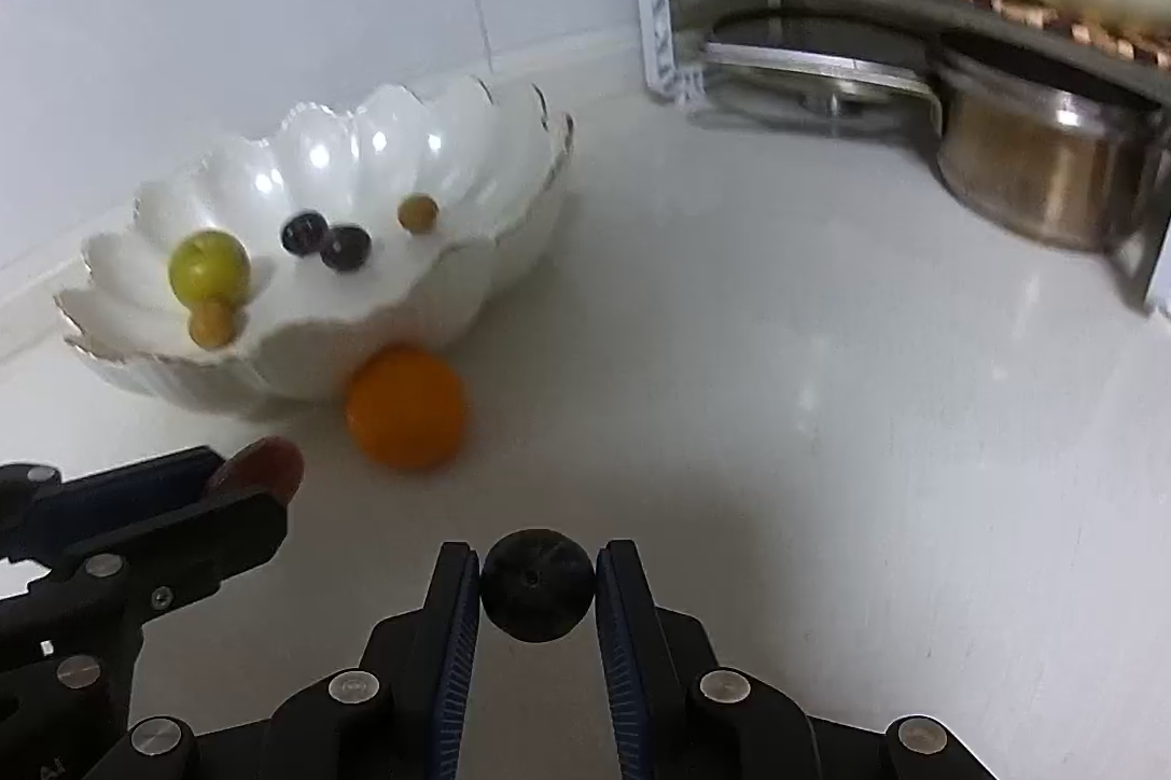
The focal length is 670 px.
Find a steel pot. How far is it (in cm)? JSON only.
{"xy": [1044, 149], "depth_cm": 26.4}
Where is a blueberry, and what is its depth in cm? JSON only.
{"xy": [344, 251], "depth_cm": 34.8}
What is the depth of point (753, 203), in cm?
36.8
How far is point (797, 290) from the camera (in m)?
0.301
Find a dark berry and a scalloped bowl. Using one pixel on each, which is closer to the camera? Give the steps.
Dark berry: at (535, 582), depth ≈ 12.2 cm
Scalloped bowl: at (487, 158), depth ≈ 37.6 cm
Depths: 12.2 < 37.6
Closer: dark berry
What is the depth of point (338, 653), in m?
0.198
